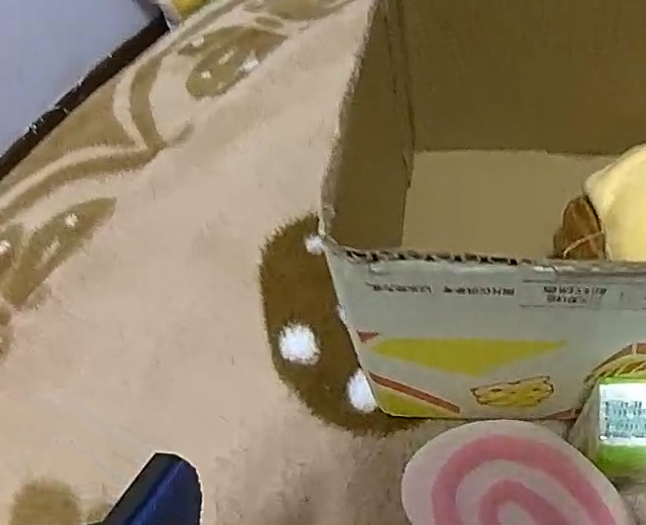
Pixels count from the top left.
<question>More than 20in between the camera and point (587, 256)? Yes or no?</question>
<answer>No.</answer>
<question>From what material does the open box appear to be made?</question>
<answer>The open box appears to be made of corrugated cardboard.</answer>
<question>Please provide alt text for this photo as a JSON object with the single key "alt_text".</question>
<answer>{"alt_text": "An open box on a tan patterned fabric surface, with a round pink and white swirl item in front of it."}</answer>
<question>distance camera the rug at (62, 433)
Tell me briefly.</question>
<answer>Around 9.9in.</answer>
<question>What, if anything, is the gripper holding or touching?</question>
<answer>Nothing that can be seen.</answer>
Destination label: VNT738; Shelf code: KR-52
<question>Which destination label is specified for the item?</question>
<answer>VNT738</answer>
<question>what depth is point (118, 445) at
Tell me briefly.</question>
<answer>Point (118, 445) sits about 9.6in away.</answer>
